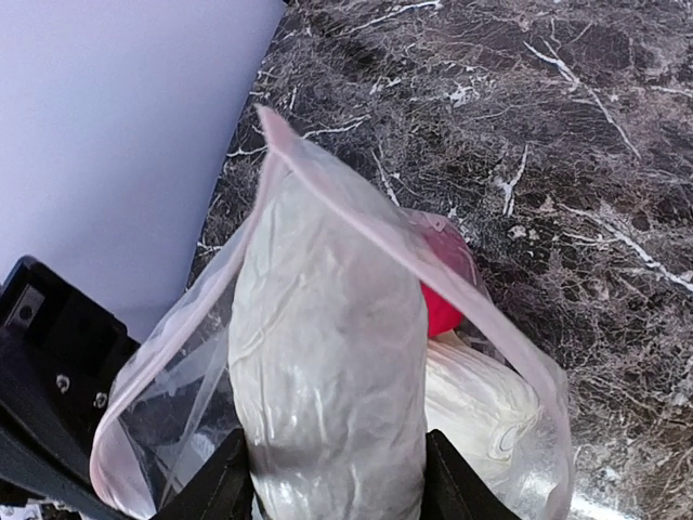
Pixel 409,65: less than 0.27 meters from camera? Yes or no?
No.
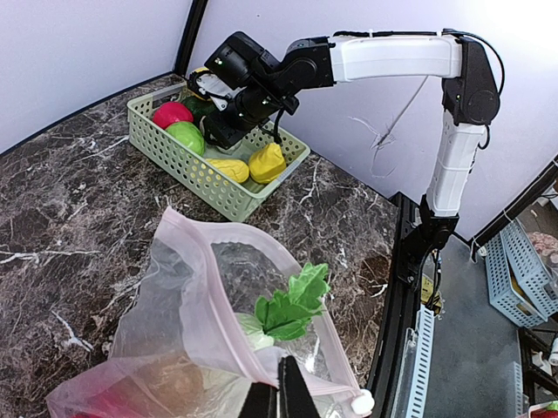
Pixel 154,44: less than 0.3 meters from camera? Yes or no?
No.
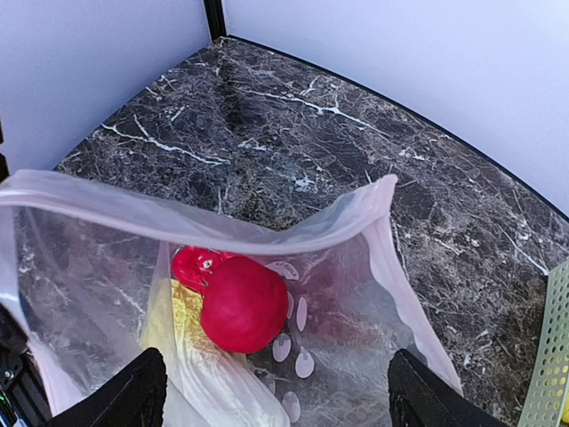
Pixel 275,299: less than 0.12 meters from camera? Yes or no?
No.
